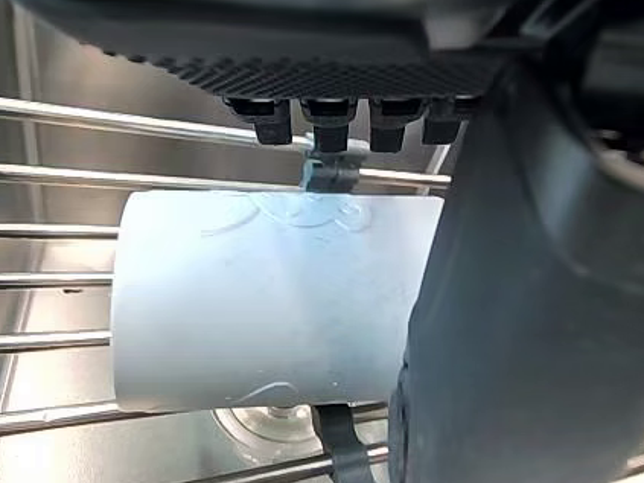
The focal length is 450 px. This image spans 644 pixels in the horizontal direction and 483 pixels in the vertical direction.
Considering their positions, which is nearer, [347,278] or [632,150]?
[632,150]

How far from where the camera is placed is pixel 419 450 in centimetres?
7.7

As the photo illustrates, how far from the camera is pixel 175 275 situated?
13.6cm

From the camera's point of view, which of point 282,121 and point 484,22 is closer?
point 484,22

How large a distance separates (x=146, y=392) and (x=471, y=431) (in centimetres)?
10.6

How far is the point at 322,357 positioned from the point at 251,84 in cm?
8.8

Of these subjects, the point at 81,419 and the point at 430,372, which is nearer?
the point at 430,372

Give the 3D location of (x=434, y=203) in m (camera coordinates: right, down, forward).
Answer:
(0.040, -0.014, 0.158)

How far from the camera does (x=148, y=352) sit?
5.29 inches

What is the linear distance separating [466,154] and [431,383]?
3.5cm

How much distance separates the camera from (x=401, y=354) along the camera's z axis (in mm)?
142

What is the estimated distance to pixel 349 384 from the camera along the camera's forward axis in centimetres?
14.3

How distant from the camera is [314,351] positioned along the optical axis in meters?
0.138

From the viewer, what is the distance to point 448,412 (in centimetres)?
6.6

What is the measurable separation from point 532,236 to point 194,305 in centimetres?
10.7

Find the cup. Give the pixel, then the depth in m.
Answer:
(264, 299), 0.137 m

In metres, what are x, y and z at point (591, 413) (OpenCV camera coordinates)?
(0.033, 0.021, 0.054)

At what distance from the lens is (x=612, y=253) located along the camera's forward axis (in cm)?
4.2
